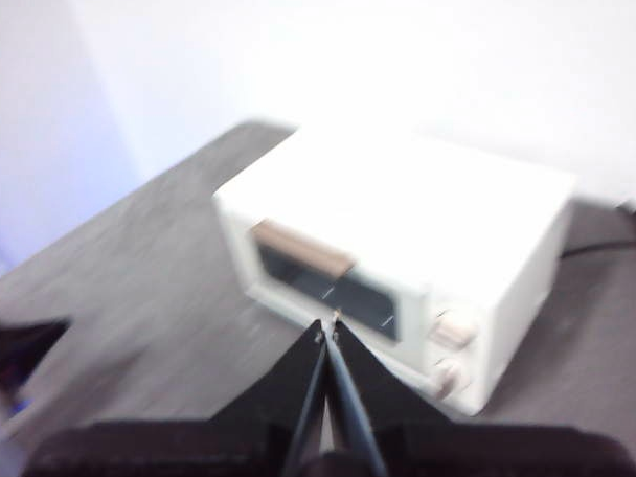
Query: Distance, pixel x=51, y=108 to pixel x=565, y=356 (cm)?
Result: 123.0 centimetres
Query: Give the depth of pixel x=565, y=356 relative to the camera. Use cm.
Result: 56.1 centimetres
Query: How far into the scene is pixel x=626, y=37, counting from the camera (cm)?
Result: 60.3 centimetres
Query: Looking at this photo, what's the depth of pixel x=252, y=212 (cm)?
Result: 54.1 centimetres
